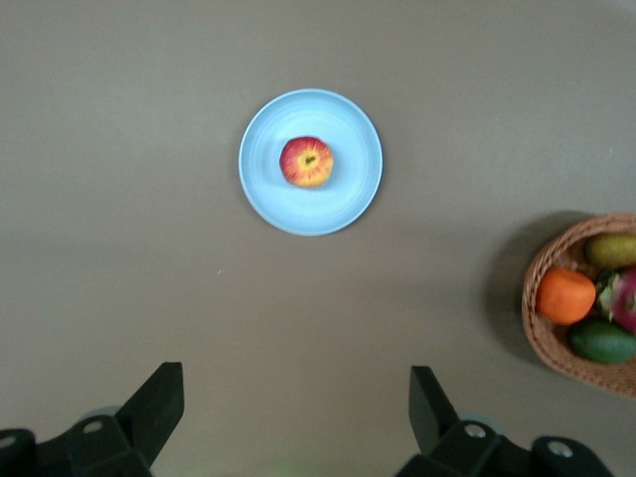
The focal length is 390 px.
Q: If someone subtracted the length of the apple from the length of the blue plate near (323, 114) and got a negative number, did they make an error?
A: yes
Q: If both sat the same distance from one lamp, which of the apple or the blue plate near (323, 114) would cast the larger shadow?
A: the blue plate
